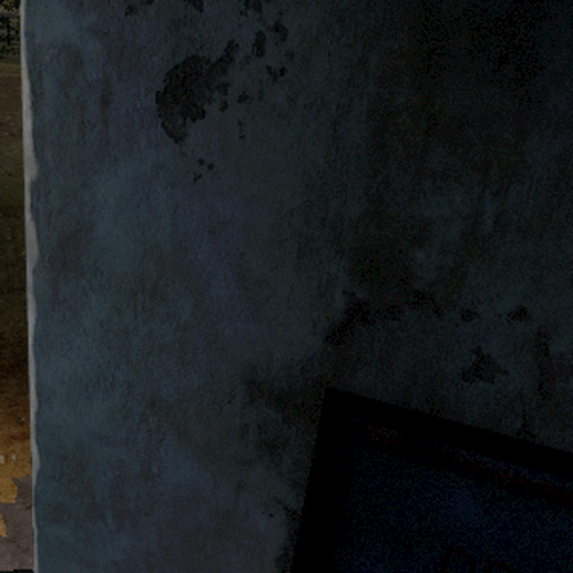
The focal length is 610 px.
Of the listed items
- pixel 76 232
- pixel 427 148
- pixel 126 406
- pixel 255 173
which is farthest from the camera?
pixel 126 406

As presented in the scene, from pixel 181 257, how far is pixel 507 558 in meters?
1.31

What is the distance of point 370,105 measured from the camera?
142cm

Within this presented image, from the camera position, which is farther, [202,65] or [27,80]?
[27,80]

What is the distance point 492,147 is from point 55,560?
2145 millimetres

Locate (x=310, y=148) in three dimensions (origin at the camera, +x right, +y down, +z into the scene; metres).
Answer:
(0.06, -0.34, 1.49)

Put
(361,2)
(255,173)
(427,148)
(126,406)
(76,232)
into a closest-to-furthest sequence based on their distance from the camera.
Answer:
(361,2), (427,148), (255,173), (76,232), (126,406)

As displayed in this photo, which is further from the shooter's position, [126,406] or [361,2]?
[126,406]

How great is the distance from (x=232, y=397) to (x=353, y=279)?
55 cm

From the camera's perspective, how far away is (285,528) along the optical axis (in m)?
2.00

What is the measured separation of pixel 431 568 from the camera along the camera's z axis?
6.49 ft

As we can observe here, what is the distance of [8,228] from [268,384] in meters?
8.11

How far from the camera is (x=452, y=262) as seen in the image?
1521 mm

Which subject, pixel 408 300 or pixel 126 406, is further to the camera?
pixel 126 406

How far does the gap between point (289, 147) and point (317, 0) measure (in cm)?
34

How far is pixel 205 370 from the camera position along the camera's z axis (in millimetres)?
1833

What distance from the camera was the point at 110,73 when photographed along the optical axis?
1537 millimetres

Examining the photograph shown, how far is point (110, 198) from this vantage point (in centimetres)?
168

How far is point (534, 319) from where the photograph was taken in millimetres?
1529

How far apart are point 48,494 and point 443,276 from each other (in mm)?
1627

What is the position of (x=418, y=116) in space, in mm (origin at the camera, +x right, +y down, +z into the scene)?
(303, -397, 1402)

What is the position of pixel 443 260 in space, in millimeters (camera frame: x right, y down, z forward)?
(384, -67, 1524)

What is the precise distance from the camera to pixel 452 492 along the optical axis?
1.85 meters
